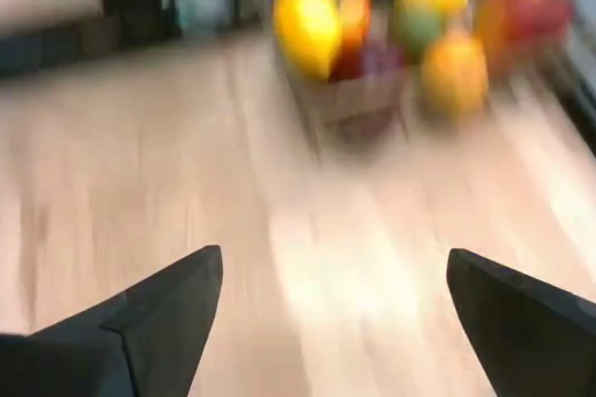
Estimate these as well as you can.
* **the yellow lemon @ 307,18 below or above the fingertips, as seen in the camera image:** above
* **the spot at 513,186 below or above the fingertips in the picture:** above
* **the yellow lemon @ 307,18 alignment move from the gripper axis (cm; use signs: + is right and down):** -1.0, -9.4
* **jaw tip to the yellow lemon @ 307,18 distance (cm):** 25.3
